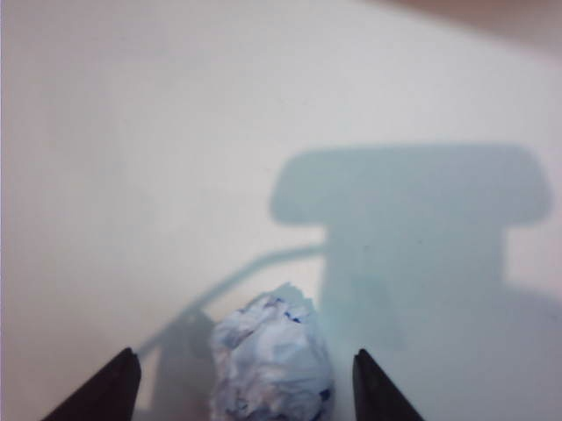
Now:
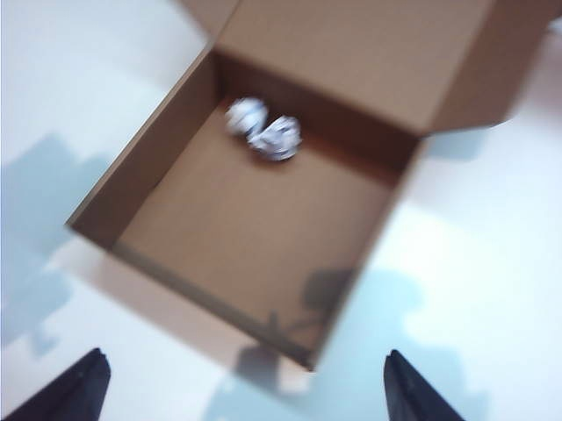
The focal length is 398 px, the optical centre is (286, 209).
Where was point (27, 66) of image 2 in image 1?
out of view
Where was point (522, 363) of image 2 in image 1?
out of view
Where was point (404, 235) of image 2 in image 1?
out of view
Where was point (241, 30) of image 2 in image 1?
out of view
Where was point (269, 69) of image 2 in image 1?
out of view
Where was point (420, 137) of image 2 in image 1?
out of view
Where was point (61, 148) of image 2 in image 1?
out of view
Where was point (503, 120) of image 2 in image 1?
out of view
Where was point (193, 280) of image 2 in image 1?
out of view
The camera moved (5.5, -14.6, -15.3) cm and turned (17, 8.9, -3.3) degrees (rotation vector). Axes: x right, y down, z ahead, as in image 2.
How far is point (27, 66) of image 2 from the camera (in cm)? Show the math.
Same point in image 1: out of view, so can't triangulate
Depth ≈ 42.3 cm
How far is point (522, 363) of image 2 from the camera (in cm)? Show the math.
Same point in image 1: out of view, so can't triangulate
Depth ≈ 29.8 cm
